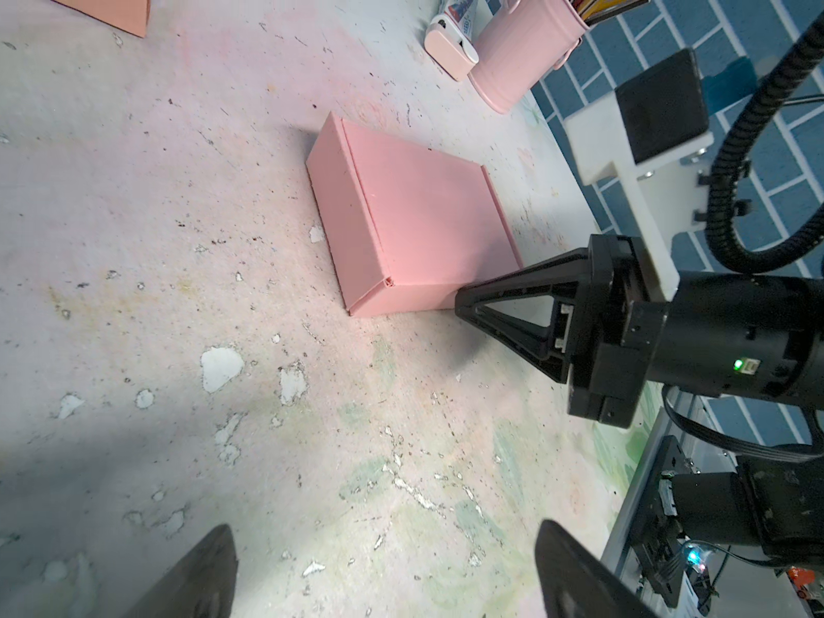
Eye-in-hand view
What's the forward offset of the box at [408, 204] from the fingertips along the tool axis? [centimetres] Close to 16.9cm.
The box at [408, 204]: left or right of the hand? Hmm, right.
